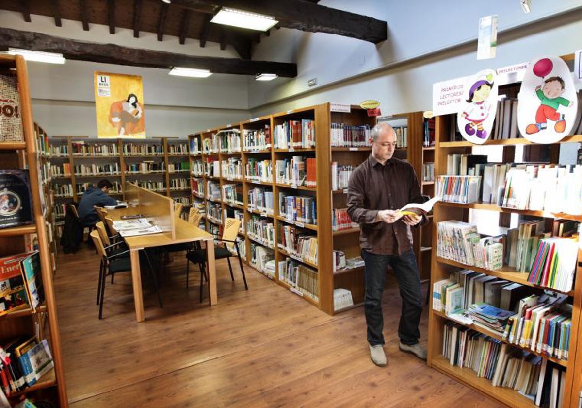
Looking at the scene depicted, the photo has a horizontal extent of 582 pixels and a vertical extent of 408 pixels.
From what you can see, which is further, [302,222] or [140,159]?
[140,159]

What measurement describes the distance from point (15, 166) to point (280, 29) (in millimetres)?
7016

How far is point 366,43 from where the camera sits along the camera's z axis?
5488 millimetres

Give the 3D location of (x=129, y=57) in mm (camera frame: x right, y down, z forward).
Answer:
(-2835, -2563, 6246)

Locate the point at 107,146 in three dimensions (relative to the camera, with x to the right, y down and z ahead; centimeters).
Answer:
(-427, -134, 831)

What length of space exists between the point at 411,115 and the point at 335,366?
3.22m

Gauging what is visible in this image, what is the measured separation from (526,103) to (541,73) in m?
0.16

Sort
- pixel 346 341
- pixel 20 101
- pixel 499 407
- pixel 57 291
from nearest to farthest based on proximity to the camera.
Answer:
pixel 20 101, pixel 499 407, pixel 346 341, pixel 57 291

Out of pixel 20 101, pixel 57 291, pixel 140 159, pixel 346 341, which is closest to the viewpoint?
pixel 20 101

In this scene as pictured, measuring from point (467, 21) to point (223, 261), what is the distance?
4798 millimetres

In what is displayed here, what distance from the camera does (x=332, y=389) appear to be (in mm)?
2582

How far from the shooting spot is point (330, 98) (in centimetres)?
660

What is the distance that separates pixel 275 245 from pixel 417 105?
8.93 feet

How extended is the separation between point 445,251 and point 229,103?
8.16 meters

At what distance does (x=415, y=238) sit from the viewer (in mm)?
4609

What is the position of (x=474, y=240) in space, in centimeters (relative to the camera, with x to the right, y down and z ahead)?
(124, 25, 242)

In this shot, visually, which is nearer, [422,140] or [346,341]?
[346,341]

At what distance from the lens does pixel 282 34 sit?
7.86 m

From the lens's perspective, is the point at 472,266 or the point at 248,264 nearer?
the point at 472,266

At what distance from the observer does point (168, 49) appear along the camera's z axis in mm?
8461

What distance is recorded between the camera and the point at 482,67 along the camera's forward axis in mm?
4086

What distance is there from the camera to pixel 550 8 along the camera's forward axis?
3.35 m

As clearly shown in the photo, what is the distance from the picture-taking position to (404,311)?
2924 mm
